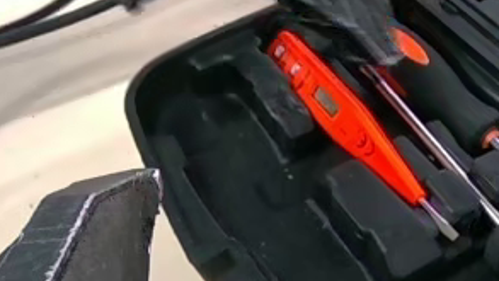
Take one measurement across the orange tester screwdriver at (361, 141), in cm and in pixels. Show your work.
True size ~ 1.6 cm
Opposite edges: (349, 153), (379, 125)
Size in the image = sqrt((379 - 349)**2 + (153 - 125)**2) = 41 px
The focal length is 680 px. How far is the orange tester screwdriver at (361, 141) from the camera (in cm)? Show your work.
Depth = focal length * true size / size in the image = 680 * 1.6 / 41 = 26.5 cm
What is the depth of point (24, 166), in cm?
29.1
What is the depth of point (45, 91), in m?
0.320
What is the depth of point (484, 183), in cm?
24.1
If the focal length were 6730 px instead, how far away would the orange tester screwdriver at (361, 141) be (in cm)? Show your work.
Depth = focal length * true size / size in the image = 6730 * 1.6 / 41 = 262.6 cm
